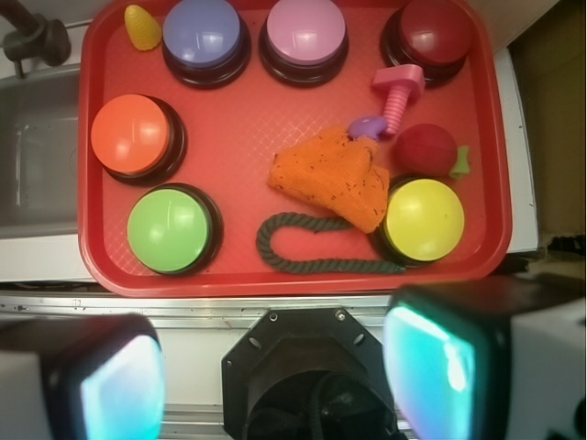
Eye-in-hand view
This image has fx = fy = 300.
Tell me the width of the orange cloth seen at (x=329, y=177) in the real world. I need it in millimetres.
approximately 66 millimetres
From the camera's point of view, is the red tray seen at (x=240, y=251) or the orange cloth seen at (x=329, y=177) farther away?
the red tray
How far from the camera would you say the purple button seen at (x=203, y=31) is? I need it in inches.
approximately 10.4 inches
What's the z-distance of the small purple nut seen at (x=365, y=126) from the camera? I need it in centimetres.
approximately 26.7 centimetres
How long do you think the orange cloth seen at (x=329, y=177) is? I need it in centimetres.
approximately 9.8 centimetres
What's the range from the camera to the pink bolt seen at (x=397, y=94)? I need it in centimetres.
approximately 27.2 centimetres
